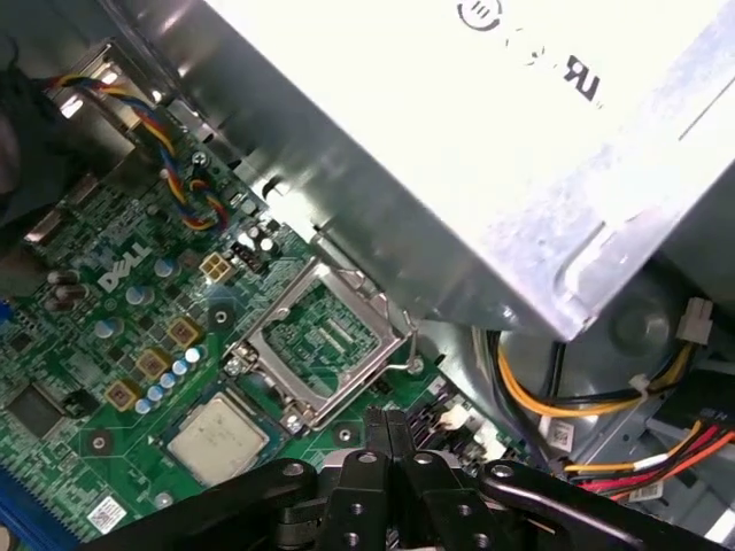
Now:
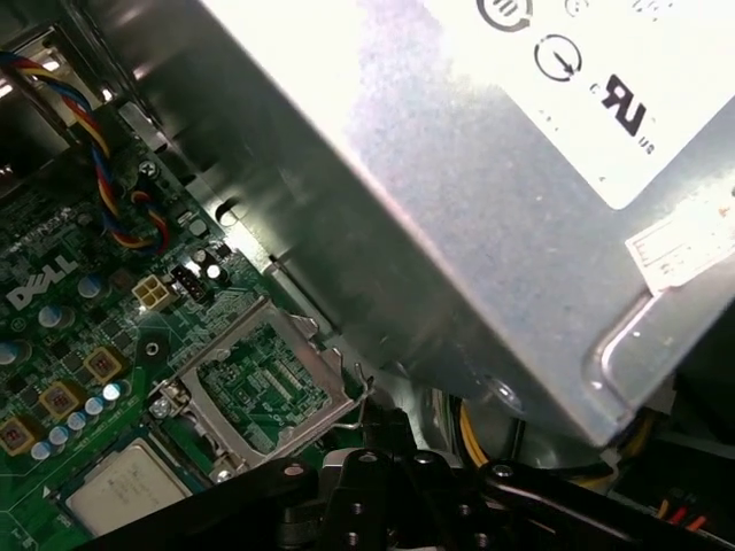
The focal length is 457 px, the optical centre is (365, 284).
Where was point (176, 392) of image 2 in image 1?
[245, 352]
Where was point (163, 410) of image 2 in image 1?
[236, 368]
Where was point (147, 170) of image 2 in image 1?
[199, 160]
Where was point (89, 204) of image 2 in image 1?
[153, 196]
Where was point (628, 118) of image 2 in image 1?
[585, 89]
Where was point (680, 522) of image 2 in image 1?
[709, 440]
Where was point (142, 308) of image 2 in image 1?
[209, 282]
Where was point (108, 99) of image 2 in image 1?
[158, 99]
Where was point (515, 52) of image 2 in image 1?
[489, 46]
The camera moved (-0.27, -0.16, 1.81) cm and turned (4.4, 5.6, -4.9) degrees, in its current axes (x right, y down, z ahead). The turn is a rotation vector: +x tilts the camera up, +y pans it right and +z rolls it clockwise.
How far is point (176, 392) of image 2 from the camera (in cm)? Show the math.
Same point in image 1: (245, 352)
Lens distortion: small
Corrected for the turn = (245, 352) rotated by (-4.4, -5.6, 4.9) degrees = (187, 378)
Disparity in y = 378 - 392 = -14 px
Pixels from centre = 378 - 284 = 94 px
Depth = (focal length · move down - pixels from centre · move ahead) / disparity = (457 · (-0.16) - 94 · 1.81) / (-14) = (-73.12 - 170.14) / (-14) = -243.26 / (-14) = 17.4 cm
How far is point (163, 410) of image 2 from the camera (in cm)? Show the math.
Same point in image 1: (236, 368)
Lens distortion: small
Corrected for the turn = (236, 368) rotated by (-4.4, -5.6, 4.9) degrees = (175, 394)
Disparity in y = 394 - 410 = -16 px
Pixels from centre = 394 - 284 = 110 px
Depth = (focal length · move down - pixels from centre · move ahead) / disparity = (457 · (-0.16) - 110 · 1.81) / (-16) = (-73.12 - 199.1) / (-16) = -272.22 / (-16) = 17.0 cm
